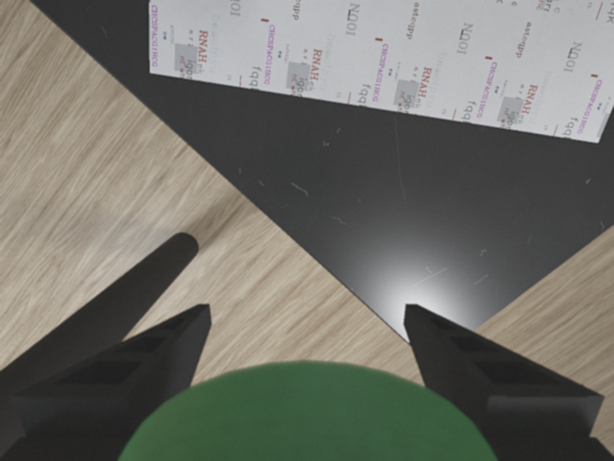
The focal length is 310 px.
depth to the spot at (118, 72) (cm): 19.2
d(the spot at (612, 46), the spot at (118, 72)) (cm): 30.7
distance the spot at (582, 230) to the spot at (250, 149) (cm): 24.7
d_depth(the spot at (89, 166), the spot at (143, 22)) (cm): 65.1
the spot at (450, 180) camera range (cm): 21.5
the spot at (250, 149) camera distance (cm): 20.7
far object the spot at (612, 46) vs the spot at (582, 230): spot at (582, 230)
